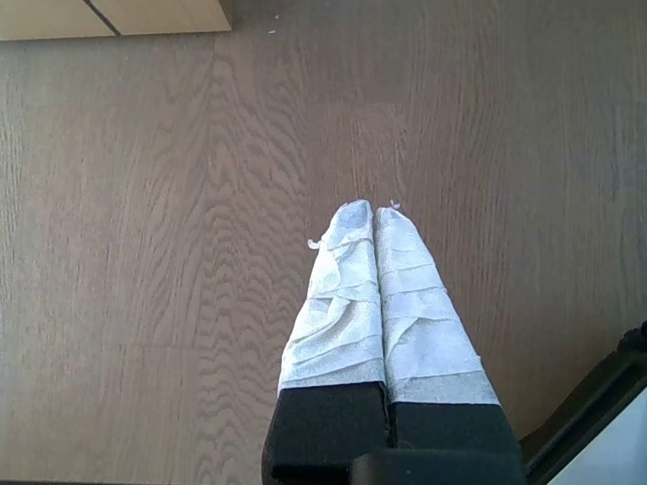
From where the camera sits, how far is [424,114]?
2.207 ft

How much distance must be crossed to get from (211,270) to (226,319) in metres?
0.07

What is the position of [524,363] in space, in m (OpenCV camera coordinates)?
(0.262, 0.157, 0.632)

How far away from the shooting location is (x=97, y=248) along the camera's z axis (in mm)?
670

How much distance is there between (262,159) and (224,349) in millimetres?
264

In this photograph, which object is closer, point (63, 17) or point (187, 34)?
point (63, 17)

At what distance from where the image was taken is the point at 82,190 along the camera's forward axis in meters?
0.68

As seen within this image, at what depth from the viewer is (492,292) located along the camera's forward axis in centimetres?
64.4

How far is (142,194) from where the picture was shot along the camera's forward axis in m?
0.68

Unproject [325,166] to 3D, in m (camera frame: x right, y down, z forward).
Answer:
(0.003, -0.105, 0.671)

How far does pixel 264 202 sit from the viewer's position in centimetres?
66.9

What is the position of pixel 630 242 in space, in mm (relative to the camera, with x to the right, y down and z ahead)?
(408, 0, 641)

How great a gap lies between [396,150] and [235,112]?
23.2 cm

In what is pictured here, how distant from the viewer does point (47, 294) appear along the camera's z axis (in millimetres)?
669

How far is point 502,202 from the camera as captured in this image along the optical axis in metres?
0.66

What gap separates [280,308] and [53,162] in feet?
1.26

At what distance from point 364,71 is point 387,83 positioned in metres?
0.04

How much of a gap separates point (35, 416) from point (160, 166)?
38.0 cm

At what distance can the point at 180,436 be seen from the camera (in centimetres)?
63.7
